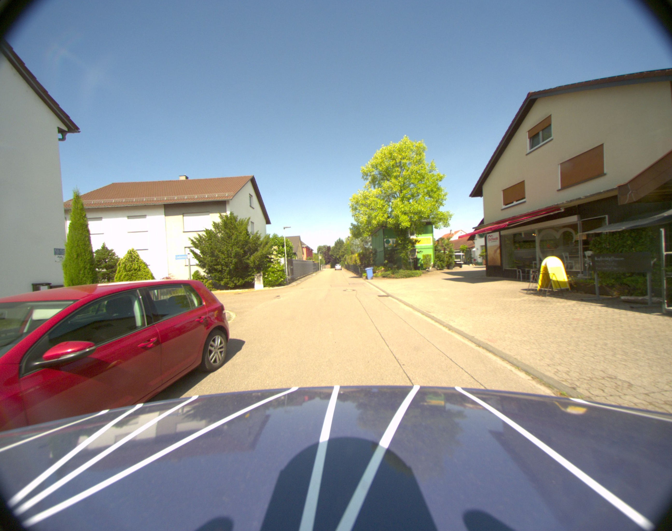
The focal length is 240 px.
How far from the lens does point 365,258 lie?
93.8ft

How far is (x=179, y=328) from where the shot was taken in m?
3.09

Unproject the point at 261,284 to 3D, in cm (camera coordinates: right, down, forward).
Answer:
(-572, 127, 1781)

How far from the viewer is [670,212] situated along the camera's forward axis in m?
7.48

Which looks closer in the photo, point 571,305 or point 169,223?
point 571,305

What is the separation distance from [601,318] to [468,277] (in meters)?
15.9

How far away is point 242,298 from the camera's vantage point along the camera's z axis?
14173 mm

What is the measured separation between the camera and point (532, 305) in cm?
815

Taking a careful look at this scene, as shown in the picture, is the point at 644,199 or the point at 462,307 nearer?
the point at 644,199

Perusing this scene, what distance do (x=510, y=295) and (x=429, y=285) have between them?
606 cm

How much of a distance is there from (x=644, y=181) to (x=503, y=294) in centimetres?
601

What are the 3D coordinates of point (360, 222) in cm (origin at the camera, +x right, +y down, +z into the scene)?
(216, -430, 2230)

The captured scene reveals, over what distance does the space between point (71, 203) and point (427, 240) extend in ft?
93.6

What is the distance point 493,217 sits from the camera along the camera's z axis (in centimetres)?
1632

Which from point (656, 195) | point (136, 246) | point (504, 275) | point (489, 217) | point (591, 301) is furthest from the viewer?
point (136, 246)

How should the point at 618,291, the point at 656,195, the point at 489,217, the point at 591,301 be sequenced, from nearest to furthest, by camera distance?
the point at 656,195
the point at 618,291
the point at 591,301
the point at 489,217

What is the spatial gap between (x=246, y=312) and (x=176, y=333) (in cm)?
674

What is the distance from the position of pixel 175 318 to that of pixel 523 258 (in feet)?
61.6

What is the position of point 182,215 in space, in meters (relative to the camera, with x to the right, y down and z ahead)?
(-12.56, -4.29, 19.12)

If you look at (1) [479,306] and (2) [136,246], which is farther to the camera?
(2) [136,246]

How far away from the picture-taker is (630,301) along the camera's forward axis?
6931mm

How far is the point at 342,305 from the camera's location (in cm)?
962

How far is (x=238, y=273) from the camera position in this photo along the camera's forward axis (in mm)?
17030
